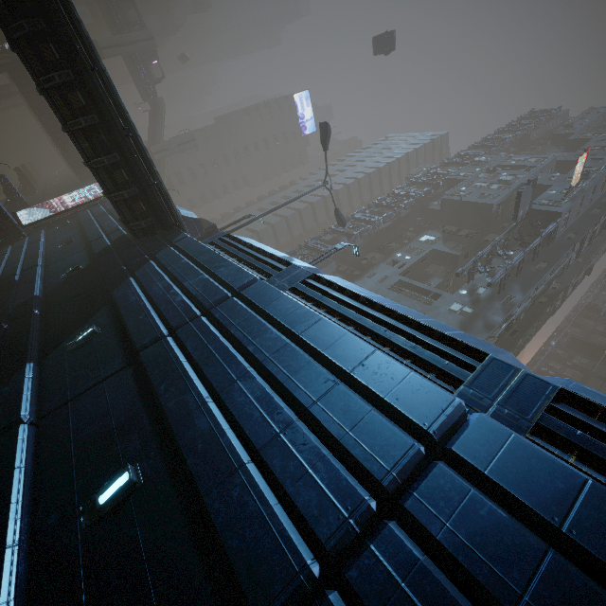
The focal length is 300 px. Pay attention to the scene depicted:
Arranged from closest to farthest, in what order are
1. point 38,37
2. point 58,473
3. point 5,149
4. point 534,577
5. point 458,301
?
point 534,577 < point 58,473 < point 38,37 < point 458,301 < point 5,149

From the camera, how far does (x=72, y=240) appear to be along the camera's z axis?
17.5 m

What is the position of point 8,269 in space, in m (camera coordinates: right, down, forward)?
(-15.11, -1.72, 15.52)

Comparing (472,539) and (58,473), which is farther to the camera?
(58,473)

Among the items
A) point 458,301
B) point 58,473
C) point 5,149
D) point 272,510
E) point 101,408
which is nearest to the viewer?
point 272,510

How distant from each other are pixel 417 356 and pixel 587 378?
54526mm

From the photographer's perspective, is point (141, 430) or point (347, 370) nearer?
point (347, 370)

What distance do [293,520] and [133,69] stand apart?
65893 mm

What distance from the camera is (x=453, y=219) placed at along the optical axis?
36.5 metres

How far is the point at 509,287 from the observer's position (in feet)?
85.3

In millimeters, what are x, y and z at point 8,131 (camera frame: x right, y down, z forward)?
(-70348, -41121, 72500)

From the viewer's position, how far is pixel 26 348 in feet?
28.1

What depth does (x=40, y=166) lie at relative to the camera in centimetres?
7781

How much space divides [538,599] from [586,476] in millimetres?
1417

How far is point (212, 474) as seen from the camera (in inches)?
172

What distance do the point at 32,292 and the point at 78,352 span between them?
634cm

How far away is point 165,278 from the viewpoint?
10000mm

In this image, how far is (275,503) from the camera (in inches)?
154

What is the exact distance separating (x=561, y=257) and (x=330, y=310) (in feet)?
99.9

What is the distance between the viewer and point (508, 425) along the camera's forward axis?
14.2 ft

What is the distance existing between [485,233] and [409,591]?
37380mm

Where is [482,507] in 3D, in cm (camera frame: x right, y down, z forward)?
(197, 225, 333)

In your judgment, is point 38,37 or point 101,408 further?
point 38,37
